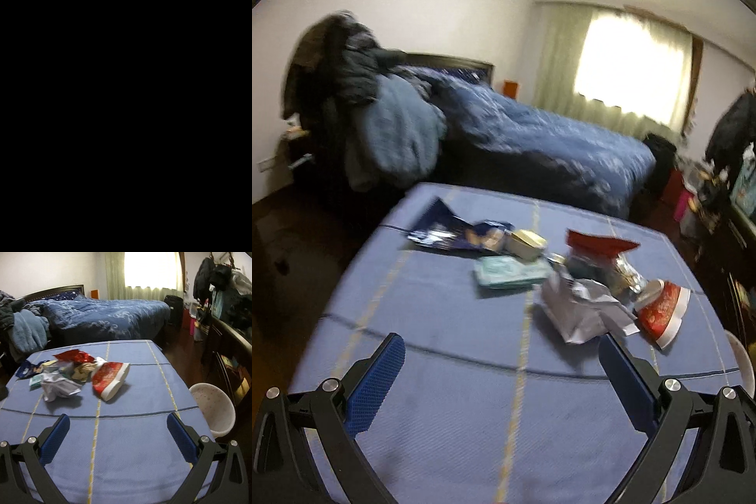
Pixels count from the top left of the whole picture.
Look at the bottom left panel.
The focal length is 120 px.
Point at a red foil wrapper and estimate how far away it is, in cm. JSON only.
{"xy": [73, 356], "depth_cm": 28.1}
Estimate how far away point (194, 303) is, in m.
1.583
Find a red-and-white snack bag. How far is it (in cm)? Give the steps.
Location: (110, 377)
Endpoints: (98, 368), (121, 385)
Span in the image = √((121 - 98)² + (385 - 368)²) = 29 px
True span ≈ 6.4 cm
Depth = focal length · true span / span in the image = 120 · 6.4 / 29 = 26.5 cm
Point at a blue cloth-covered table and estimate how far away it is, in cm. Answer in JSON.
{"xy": [134, 437], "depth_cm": 18.2}
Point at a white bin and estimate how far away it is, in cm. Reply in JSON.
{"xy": [214, 406], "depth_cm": 38.3}
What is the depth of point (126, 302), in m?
1.470
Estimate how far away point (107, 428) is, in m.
0.196
